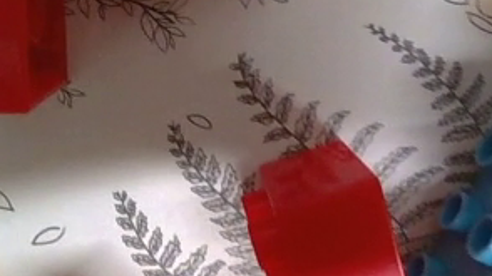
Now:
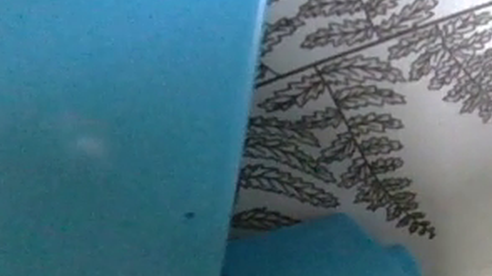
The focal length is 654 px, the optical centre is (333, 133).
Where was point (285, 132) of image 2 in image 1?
out of view
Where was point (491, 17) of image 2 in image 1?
out of view
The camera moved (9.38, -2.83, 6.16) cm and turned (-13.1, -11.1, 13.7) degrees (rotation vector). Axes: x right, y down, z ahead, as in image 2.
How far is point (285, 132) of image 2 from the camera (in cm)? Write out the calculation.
In image 1: out of view, so can't triangulate
Estimated depth ≈ 8.2 cm
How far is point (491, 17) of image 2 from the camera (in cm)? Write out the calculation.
In image 1: out of view, so can't triangulate
Estimated depth ≈ 7.8 cm
